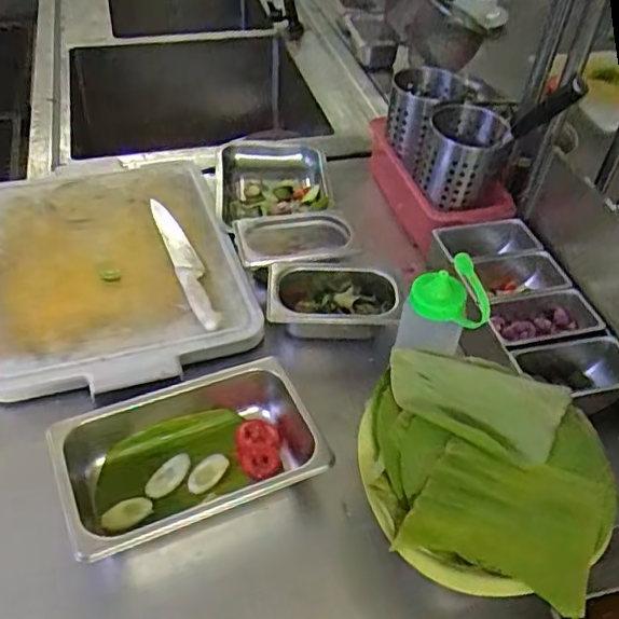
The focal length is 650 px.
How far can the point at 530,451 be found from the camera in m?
0.625

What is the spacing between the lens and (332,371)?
2.849ft

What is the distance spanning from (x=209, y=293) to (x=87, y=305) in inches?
6.17

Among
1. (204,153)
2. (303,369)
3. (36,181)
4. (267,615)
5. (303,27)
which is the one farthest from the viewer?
(303,27)

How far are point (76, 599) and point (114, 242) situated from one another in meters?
0.484

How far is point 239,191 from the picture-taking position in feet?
3.418

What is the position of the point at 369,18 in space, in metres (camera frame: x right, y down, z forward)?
(0.125, -0.605, 1.348)

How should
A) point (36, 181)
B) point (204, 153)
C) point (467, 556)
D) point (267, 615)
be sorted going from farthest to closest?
1. point (204, 153)
2. point (36, 181)
3. point (267, 615)
4. point (467, 556)

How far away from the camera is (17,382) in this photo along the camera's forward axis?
73.9cm

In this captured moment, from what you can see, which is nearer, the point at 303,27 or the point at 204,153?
the point at 204,153

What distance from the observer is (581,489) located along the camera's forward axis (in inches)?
23.63

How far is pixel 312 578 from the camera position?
65.1cm

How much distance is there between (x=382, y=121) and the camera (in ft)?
3.527

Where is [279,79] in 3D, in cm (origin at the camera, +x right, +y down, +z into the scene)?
(-7.0, -54.4, 152.9)

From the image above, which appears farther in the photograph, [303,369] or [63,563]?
[303,369]

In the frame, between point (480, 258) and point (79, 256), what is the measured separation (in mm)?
549

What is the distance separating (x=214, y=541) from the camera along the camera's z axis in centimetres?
66.6

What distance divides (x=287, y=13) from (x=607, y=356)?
1.108 m

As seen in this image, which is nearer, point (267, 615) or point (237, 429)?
point (267, 615)

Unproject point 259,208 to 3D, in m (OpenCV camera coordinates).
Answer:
(-0.077, -0.155, 0.997)

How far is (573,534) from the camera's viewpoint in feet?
1.872

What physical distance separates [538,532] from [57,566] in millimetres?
461

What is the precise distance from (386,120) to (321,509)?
2.089ft
